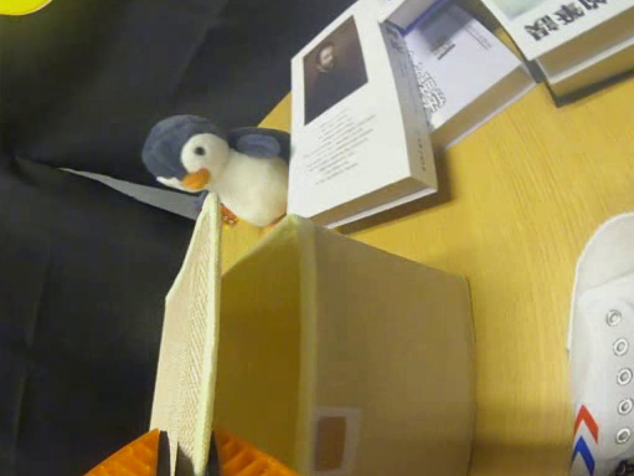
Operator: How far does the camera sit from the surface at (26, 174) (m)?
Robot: 0.893
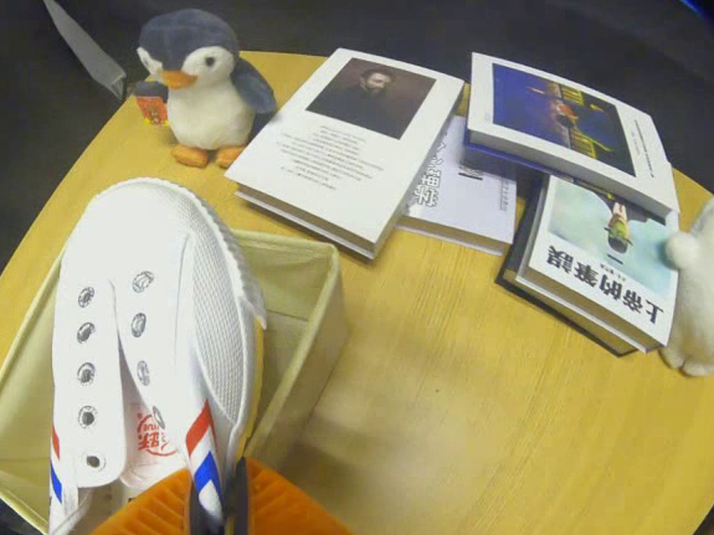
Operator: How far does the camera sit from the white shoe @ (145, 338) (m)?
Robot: 0.118
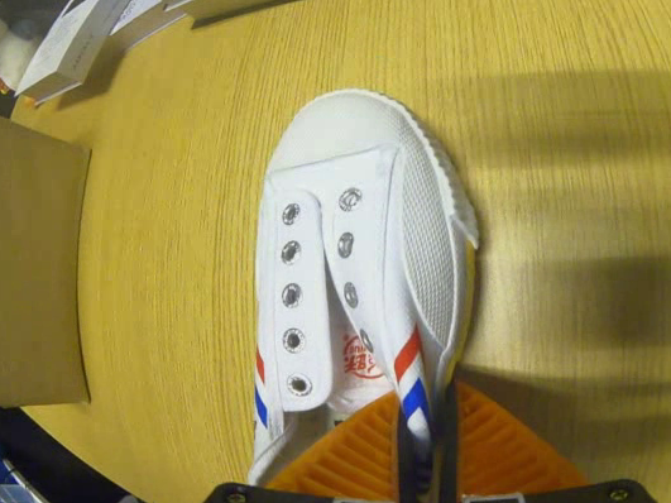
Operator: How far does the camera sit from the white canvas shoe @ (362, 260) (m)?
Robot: 0.136
